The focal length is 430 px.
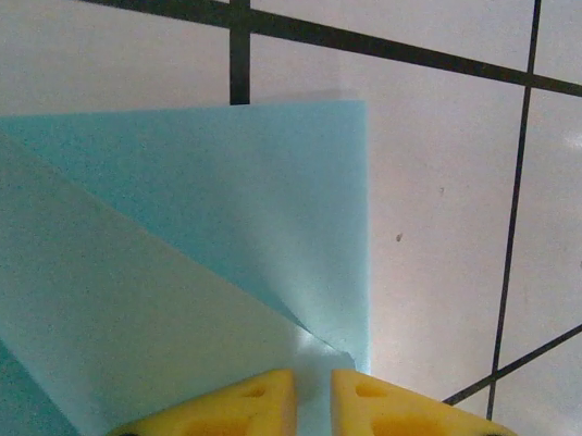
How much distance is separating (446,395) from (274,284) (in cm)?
8.1

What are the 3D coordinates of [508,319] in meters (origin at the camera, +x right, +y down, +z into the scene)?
(0.076, 0.035, 0.147)

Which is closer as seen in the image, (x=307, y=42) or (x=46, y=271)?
(x=46, y=271)

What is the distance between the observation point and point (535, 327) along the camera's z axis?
0.161 meters

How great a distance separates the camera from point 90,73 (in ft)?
0.205

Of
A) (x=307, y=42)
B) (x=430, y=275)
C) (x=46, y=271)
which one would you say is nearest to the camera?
(x=46, y=271)

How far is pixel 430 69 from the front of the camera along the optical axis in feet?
0.341

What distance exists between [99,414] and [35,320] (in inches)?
0.77

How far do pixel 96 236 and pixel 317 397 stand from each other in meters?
0.062

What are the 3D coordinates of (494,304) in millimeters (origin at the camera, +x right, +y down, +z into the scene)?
(68, 29, 140)

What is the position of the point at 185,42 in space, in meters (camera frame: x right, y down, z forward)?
(-0.017, -0.028, 0.070)

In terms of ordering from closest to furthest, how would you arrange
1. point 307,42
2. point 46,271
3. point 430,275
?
point 46,271 < point 307,42 < point 430,275

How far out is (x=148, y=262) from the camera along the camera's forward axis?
2.78 inches

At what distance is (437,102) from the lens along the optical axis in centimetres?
10.7

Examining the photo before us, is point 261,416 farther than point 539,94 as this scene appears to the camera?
No

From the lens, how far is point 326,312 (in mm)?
96

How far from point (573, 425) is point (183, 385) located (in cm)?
21.8

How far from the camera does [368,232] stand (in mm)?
100

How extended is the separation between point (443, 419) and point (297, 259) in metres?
0.039

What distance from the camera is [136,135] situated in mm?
67

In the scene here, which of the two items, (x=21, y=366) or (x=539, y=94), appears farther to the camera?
(x=539, y=94)

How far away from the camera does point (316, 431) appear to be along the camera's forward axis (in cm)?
9.9

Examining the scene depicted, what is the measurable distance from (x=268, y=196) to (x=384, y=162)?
0.107 feet
